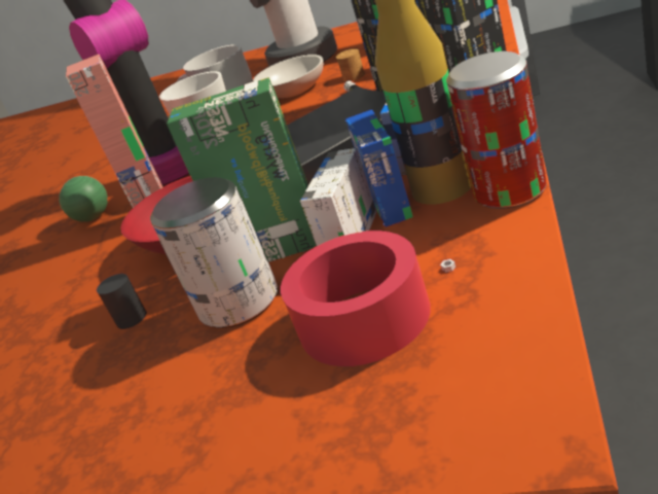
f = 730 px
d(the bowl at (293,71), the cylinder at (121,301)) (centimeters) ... 58.1
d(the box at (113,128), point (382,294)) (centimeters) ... 41.8
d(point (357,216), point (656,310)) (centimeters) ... 118.2
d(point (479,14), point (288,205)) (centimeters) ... 30.5
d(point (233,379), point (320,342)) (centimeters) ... 8.1
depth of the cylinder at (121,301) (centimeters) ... 65.5
